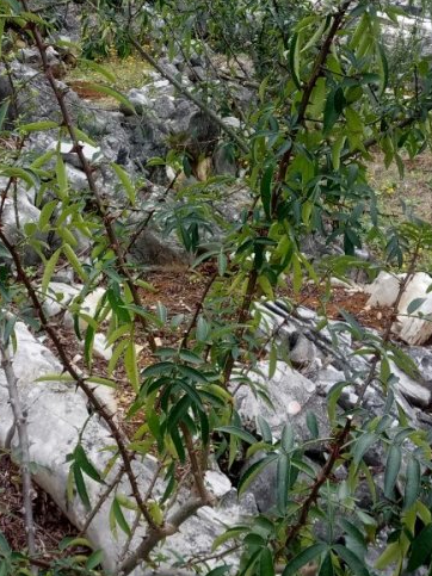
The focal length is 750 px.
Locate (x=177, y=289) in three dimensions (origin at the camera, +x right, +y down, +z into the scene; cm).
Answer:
(-23, 0, 440)

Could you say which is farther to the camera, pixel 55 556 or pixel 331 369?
pixel 331 369

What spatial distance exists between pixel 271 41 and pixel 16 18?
269 cm

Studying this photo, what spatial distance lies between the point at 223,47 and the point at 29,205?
1498mm

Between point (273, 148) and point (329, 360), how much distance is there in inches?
75.4

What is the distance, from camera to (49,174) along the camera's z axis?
54.8 inches

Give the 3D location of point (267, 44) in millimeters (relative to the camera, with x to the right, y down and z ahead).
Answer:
(267, -1273, 3885)

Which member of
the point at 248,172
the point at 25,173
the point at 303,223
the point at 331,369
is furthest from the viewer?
the point at 331,369

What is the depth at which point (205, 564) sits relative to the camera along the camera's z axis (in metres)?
1.98

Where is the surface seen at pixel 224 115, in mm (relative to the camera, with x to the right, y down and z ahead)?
(43, -904, 3875)

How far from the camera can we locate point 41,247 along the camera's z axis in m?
1.40

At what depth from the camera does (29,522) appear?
2.00m

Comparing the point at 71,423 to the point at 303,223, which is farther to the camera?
the point at 71,423

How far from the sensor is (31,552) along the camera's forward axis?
1.84 m

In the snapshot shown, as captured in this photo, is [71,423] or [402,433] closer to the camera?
[402,433]

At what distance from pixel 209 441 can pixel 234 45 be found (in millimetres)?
3493

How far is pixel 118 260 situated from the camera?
5.15 feet

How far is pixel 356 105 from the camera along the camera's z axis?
1.67 meters

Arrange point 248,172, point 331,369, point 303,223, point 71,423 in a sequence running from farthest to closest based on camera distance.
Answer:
point 331,369, point 71,423, point 248,172, point 303,223

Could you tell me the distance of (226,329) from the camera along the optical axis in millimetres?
1448

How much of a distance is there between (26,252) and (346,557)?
271 cm

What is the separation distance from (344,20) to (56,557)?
1.30 meters

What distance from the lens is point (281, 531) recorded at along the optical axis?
148 cm
